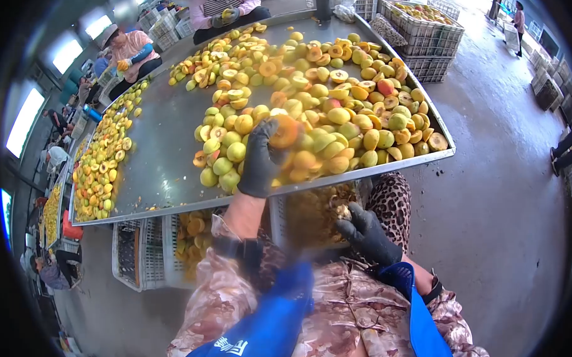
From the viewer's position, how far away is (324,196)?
81.2cm

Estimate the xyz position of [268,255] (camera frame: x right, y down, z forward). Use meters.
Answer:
(-0.050, 0.210, 0.499)

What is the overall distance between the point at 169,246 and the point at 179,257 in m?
0.077

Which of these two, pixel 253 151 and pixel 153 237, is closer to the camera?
pixel 253 151

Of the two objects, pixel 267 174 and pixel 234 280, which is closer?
pixel 234 280

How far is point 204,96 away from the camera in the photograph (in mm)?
768

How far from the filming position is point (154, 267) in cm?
79.0

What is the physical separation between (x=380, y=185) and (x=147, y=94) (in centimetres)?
145.0

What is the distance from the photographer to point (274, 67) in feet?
2.151

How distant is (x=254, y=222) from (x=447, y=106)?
1641 millimetres

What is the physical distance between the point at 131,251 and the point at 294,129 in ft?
3.483

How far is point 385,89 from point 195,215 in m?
0.847

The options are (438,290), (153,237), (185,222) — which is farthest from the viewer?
(153,237)

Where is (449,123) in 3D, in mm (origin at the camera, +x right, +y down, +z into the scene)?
(1118, -381, 927)

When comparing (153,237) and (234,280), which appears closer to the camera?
(234,280)

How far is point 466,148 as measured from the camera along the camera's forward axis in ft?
2.761

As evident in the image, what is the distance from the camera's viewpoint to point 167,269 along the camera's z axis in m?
0.680

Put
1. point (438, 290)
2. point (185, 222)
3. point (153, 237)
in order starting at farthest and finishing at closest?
point (153, 237)
point (185, 222)
point (438, 290)

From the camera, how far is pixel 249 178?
1.160 feet

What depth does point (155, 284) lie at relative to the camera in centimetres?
72.4

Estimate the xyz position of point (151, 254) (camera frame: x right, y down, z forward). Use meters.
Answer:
(-0.733, 0.409, 0.799)

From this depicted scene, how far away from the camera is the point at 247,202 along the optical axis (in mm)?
351

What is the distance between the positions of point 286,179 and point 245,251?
237mm
